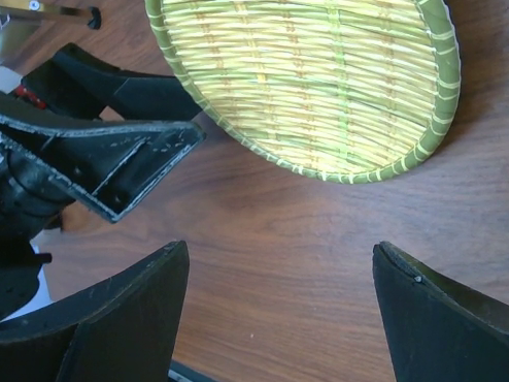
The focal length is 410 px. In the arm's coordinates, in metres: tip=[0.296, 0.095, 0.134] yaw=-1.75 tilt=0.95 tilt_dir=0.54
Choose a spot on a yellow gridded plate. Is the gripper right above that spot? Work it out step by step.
Yellow gridded plate: pixel (316, 50)
Going straight down, the gripper lands at: (421, 195)
Error right in the image: about -0.042 m
Error up in the image: about 0.079 m
Image right, in the arm's axes = (cos(yaw), sin(yaw)) = (cos(-1.75), sin(-1.75)) = (-0.178, -0.984)
Image up, in the arm's axes = (-sin(yaw), cos(yaw)) = (0.984, -0.178)
Move = error right * image right + error up * image up = -0.042 * (-0.178, -0.984) + 0.079 * (0.984, -0.178) = (0.085, 0.027) m
New position = tip + move = (0.296, 0.095) + (0.085, 0.027) = (0.381, 0.122) m
Distance to move = sqrt(0.085^2 + 0.027^2) = 0.089 m
Lined up (within 0.02 m)? 0.089 >= 0.02, so no
